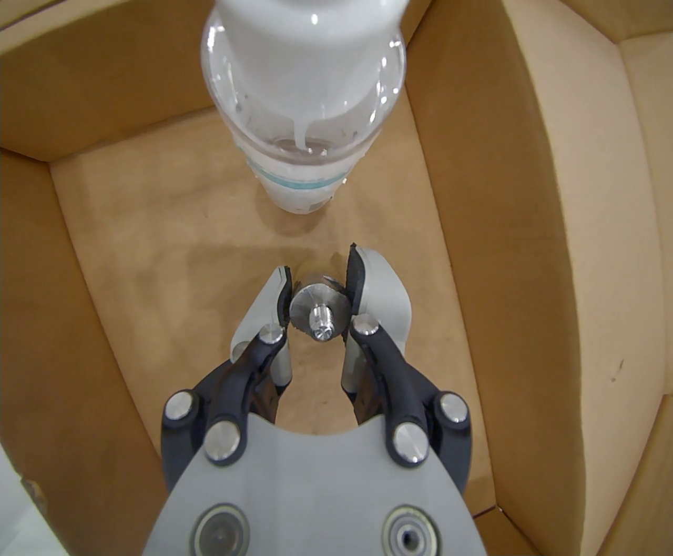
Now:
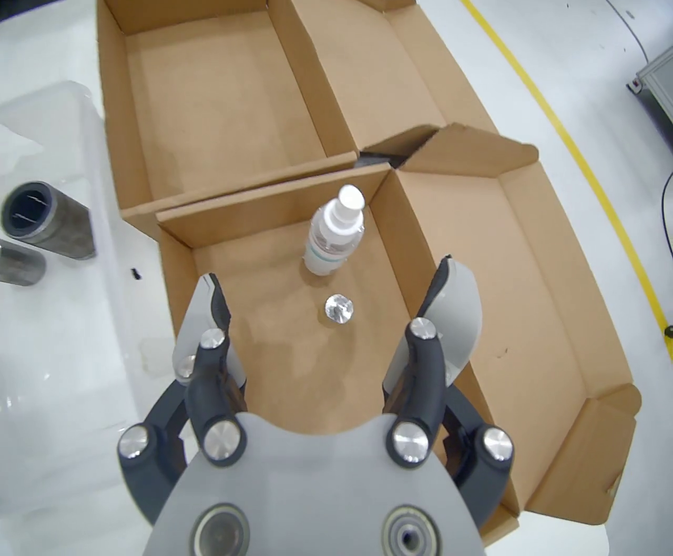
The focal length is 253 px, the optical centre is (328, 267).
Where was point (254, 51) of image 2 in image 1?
out of view
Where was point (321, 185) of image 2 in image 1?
out of view
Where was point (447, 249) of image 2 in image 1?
[578, 166]
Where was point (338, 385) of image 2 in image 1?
[327, 398]
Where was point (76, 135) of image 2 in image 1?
out of view
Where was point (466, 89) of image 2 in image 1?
out of view
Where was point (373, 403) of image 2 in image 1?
hidden
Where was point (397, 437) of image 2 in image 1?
on the gripper
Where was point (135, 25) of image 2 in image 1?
out of view
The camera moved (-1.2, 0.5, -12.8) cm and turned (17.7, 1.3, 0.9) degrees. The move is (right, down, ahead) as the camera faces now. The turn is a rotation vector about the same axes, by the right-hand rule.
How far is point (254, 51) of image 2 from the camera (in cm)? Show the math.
Match in image 1: out of view, so can't triangulate
Depth ≈ 32.6 cm
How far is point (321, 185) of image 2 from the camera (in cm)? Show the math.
Match in image 1: out of view, so can't triangulate
Depth ≈ 22.5 cm
